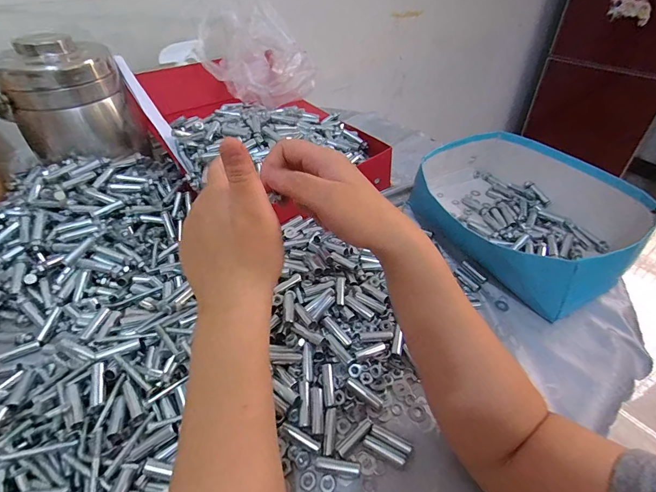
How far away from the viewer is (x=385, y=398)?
0.346 metres

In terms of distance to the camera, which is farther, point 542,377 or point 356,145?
point 356,145

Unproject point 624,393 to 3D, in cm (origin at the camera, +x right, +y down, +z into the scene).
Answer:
(31.5, 15.6, 34.5)

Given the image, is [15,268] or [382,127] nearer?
[15,268]

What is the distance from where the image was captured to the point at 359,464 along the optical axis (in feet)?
1.011

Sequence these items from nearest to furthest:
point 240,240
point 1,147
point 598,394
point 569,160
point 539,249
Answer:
point 240,240, point 598,394, point 539,249, point 569,160, point 1,147

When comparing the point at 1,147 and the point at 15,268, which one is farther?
the point at 1,147

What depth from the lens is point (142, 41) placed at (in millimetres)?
657

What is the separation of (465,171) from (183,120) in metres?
0.518

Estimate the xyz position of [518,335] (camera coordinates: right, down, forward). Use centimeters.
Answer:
(22.6, 10.4, 38.8)

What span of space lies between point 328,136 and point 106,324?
0.423m

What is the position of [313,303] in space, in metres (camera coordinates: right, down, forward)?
(-0.014, 0.063, 0.393)

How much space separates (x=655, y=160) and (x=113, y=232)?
2.670m

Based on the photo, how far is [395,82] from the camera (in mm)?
1189

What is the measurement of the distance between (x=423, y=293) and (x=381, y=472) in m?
0.176

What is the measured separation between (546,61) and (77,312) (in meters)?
2.058

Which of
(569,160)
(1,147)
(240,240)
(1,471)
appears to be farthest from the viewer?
(1,147)

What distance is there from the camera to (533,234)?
0.482m

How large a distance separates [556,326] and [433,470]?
229 mm

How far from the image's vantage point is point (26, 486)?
0.302m

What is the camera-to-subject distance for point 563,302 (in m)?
0.375

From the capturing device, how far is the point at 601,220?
473mm

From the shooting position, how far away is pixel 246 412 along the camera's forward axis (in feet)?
0.685
